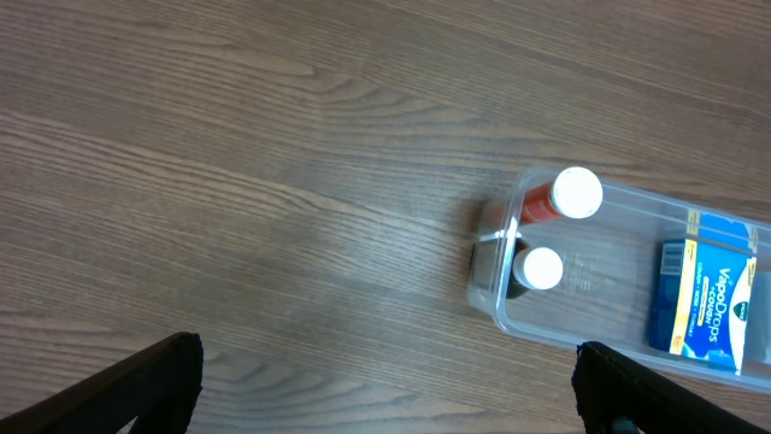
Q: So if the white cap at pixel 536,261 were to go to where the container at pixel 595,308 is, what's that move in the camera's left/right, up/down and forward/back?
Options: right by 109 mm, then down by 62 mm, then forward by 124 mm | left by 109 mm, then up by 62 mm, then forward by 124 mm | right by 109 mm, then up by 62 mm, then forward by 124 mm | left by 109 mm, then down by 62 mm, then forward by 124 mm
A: right by 109 mm, then down by 62 mm, then forward by 124 mm
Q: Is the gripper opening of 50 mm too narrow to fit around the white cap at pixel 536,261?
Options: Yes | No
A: No
